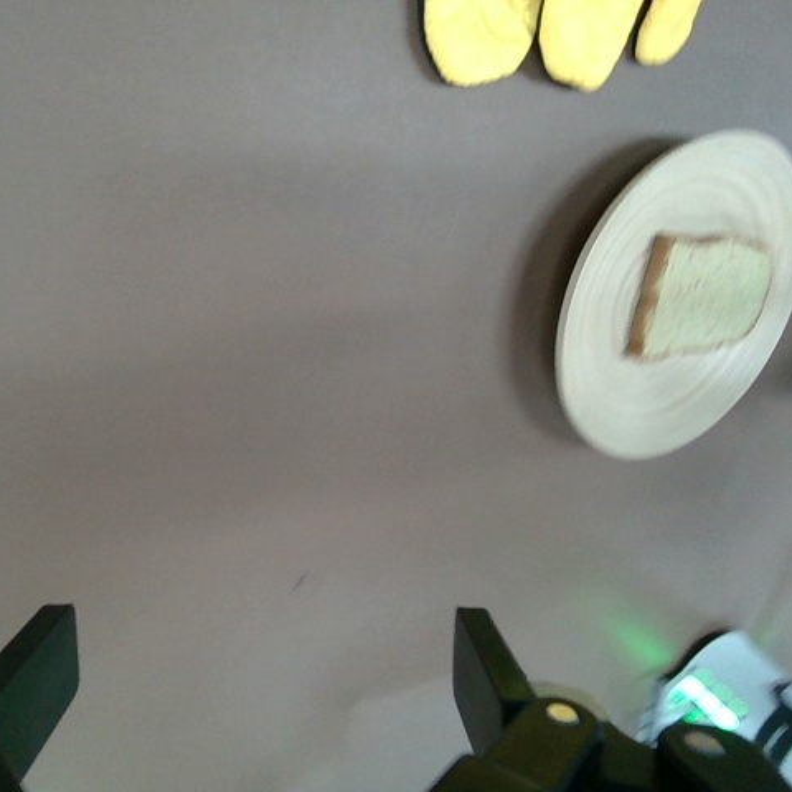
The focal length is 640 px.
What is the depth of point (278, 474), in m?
0.524
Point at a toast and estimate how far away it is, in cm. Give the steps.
Position in the image: (705, 297)
Opposite edges: (688, 353), (717, 238)
Apparent size = √((717 - 688)² + (353 - 238)²) = 119 px
Actual size ≈ 10.8 cm
Distance from the camera = focal length × actual size / apparent size = 640 × 10.8 / 119 = 58.1 cm
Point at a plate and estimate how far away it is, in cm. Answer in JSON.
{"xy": [631, 396], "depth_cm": 62.6}
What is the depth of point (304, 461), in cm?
53.0
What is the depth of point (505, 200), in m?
0.511
